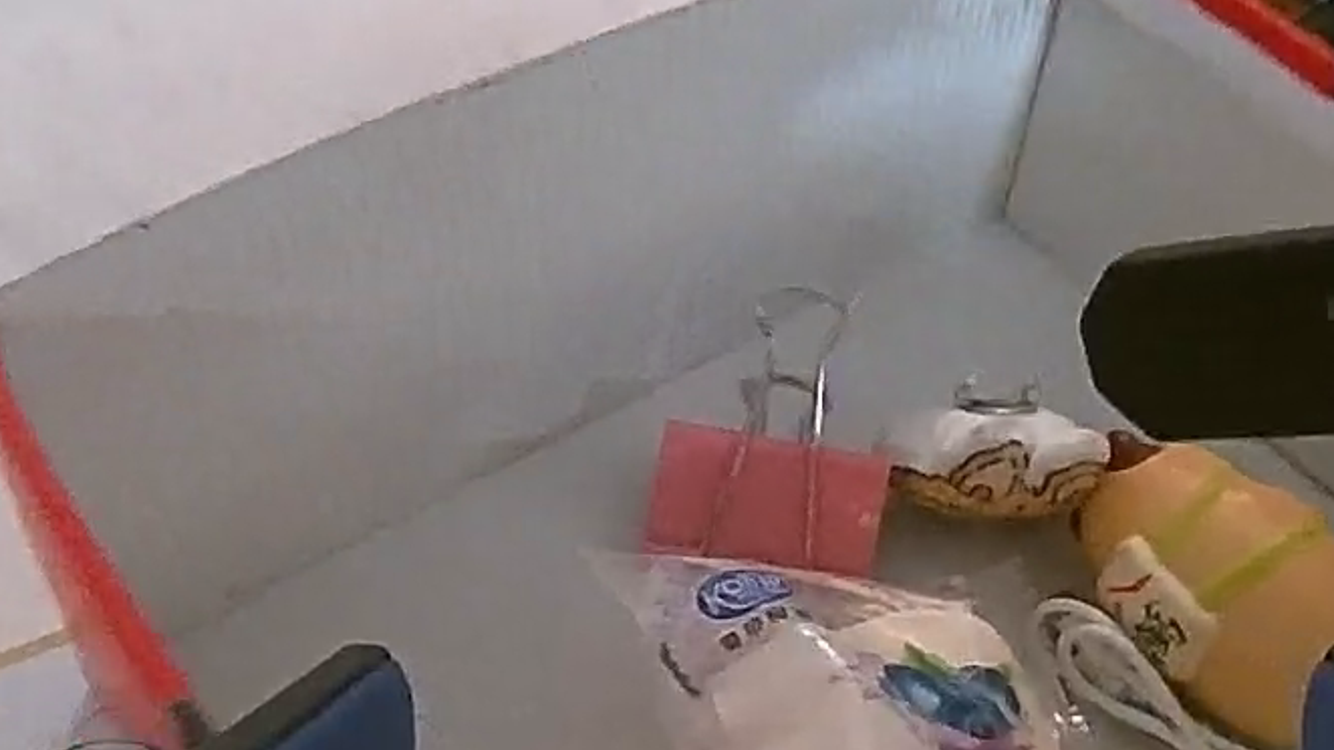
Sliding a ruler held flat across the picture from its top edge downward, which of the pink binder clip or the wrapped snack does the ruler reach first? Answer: The pink binder clip
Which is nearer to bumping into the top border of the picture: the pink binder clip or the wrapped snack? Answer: The pink binder clip
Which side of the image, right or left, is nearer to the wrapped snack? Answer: Right
